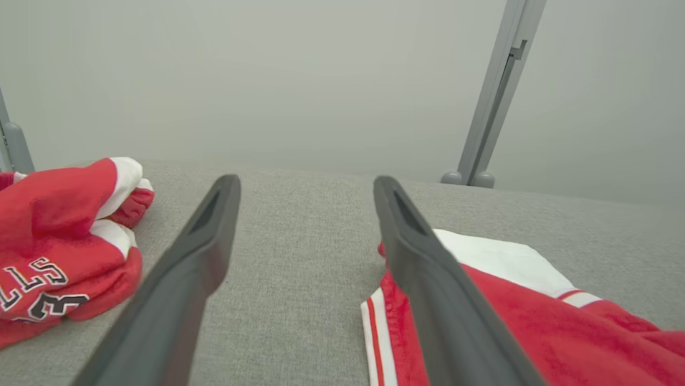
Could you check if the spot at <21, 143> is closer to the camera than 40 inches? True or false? true
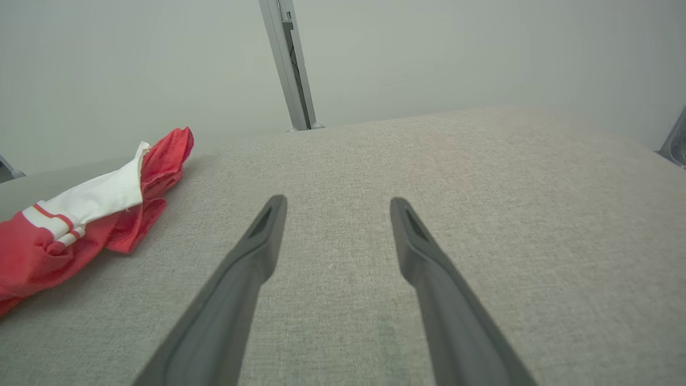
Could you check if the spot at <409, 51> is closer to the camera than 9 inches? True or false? false
